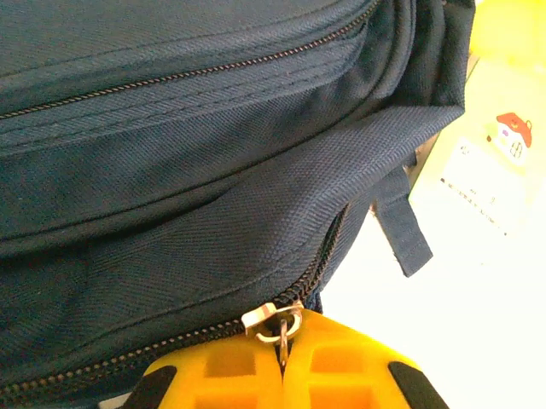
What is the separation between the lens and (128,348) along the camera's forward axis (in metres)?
0.088

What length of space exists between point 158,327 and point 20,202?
68 mm

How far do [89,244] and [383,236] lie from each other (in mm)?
158

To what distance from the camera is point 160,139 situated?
12.5 cm

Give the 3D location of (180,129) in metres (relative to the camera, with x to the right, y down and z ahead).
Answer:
(-0.037, -0.029, 0.127)

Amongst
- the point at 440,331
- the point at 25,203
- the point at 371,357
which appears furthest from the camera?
the point at 440,331

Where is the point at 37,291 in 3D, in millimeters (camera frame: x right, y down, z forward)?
(-80, 29, 111)

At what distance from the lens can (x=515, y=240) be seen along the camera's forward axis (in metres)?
0.236

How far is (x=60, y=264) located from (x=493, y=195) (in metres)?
0.257

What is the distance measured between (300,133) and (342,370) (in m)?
0.099

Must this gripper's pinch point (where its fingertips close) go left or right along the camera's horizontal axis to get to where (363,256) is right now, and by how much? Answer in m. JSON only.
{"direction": "right", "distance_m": 0.050}

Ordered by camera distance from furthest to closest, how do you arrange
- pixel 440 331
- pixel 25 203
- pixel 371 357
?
pixel 440 331 → pixel 25 203 → pixel 371 357

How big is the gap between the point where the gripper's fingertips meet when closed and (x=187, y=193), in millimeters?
61

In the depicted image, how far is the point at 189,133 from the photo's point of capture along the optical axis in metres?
0.128

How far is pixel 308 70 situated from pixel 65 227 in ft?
0.369

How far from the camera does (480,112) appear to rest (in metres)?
0.231

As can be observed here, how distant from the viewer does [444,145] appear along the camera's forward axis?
220mm

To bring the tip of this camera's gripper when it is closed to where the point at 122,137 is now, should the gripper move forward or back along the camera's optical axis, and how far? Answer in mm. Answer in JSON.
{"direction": "forward", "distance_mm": 27}

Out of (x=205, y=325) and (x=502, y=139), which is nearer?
(x=205, y=325)

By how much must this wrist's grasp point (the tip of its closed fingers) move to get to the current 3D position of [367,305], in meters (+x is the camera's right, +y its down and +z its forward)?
(0.052, 0.025, 0.101)

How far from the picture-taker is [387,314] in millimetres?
198

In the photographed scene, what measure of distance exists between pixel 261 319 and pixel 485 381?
218mm

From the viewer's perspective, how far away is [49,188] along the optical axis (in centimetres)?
11.4

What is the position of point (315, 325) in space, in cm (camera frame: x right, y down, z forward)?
(0.9, 2.9, 7.9)

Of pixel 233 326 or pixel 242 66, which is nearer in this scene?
pixel 233 326

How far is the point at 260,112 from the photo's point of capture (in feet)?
0.459

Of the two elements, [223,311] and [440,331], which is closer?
[223,311]
